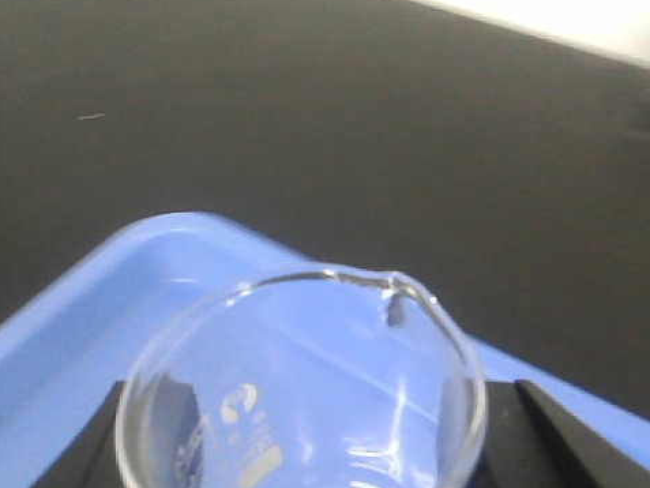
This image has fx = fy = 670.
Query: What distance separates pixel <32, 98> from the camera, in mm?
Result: 492 millimetres
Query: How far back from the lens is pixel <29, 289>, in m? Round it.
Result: 0.36 metres
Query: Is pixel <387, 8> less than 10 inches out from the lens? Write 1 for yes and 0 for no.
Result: 0
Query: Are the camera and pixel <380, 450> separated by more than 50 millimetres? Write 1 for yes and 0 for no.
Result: 1
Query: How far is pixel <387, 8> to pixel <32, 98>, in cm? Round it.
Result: 31 centimetres
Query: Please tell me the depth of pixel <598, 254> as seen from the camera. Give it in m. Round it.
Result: 0.39 metres
